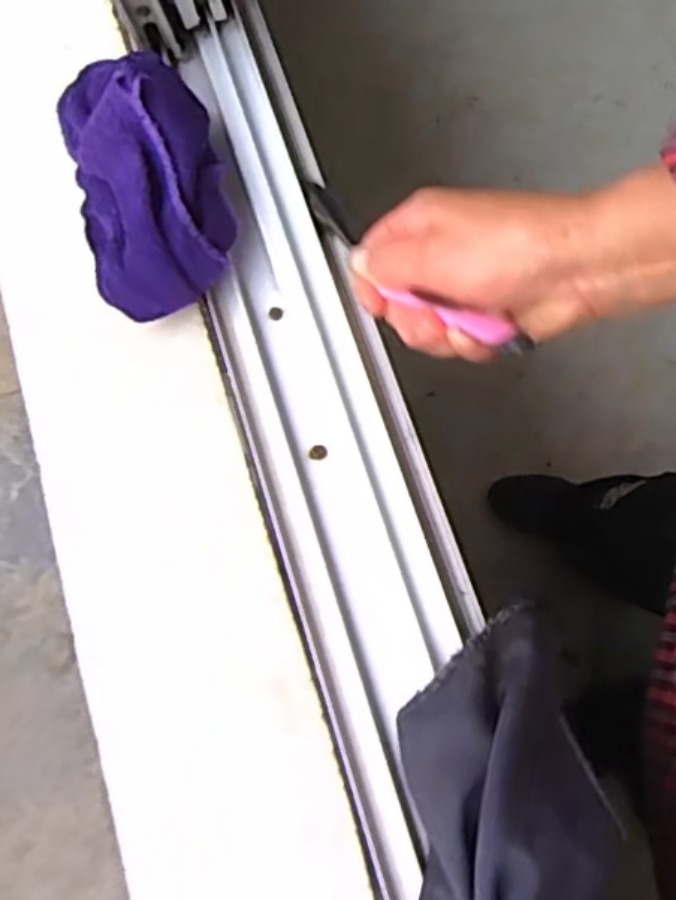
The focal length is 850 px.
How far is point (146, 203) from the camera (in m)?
0.412
